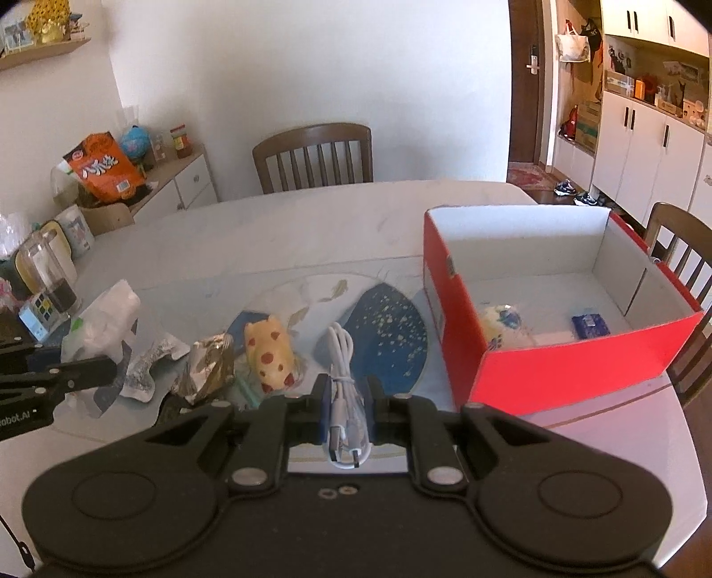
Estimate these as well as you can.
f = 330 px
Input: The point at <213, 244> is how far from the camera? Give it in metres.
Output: Roughly 0.586 m.
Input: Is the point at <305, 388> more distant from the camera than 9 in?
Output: Yep
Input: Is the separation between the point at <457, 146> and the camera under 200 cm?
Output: Yep
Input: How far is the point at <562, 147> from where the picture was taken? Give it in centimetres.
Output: Its depth is about 227.4 cm.
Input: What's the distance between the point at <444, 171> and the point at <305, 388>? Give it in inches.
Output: 49.7 in
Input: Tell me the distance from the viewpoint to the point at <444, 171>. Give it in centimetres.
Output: The camera is 130.8 cm from the point at <444, 171>.
